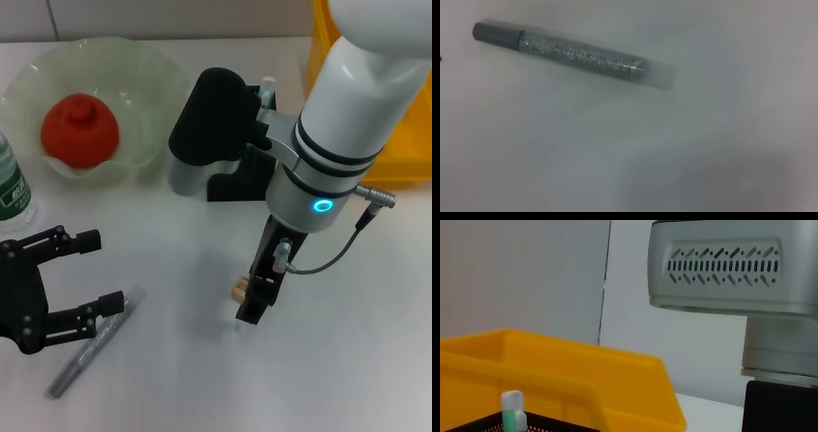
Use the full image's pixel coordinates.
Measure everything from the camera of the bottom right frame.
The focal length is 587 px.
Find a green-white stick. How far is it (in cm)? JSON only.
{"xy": [514, 427], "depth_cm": 36.9}
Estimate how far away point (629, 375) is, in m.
0.566
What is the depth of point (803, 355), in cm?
29.3
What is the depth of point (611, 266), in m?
0.956
